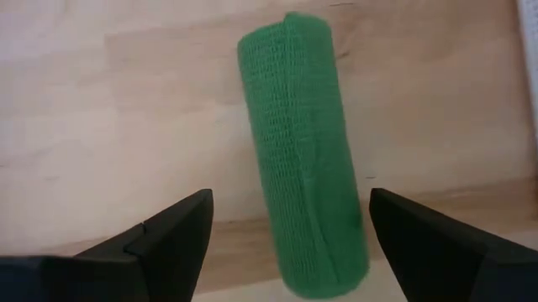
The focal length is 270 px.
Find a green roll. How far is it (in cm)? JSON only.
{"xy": [304, 151], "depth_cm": 9.8}
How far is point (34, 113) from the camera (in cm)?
12.8
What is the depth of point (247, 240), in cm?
13.3
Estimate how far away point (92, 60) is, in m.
0.129
